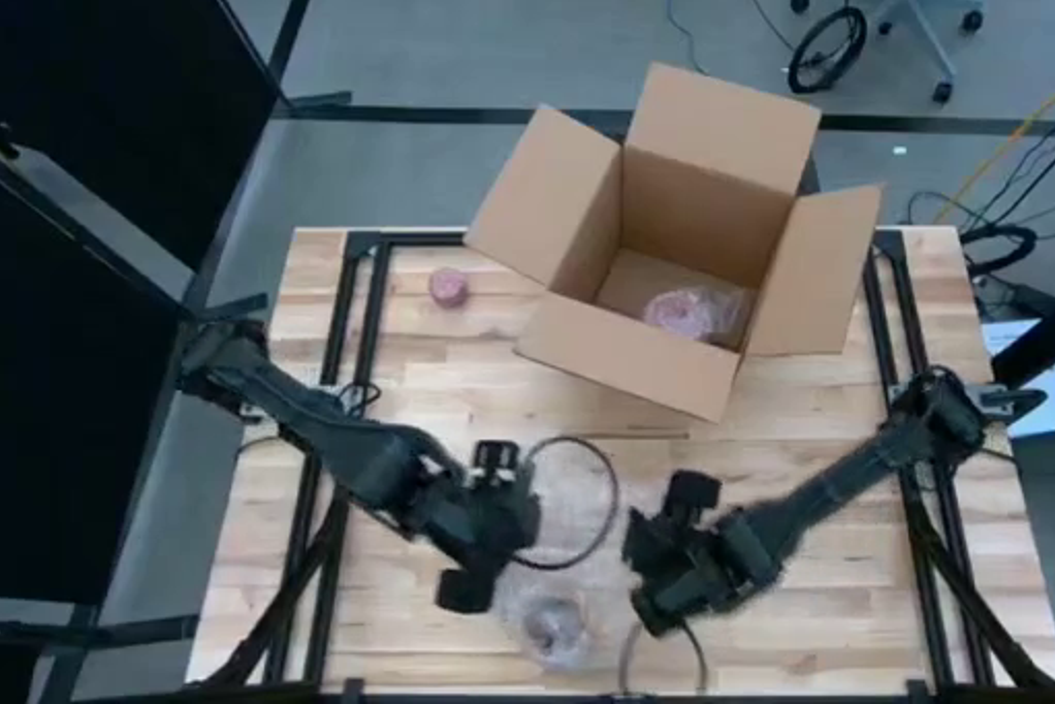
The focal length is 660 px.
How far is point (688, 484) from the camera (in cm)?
79.0
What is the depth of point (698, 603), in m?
0.65
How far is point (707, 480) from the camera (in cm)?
80.0
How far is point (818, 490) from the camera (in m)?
0.63
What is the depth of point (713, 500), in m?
0.80
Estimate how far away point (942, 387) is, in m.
0.67
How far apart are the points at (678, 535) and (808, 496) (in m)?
0.18
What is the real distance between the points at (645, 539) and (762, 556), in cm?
16.4
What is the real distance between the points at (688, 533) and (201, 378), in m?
0.52
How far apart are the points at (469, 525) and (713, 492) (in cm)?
33.7
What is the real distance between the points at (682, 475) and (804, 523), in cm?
19.9
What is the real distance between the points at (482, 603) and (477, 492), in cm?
11.6
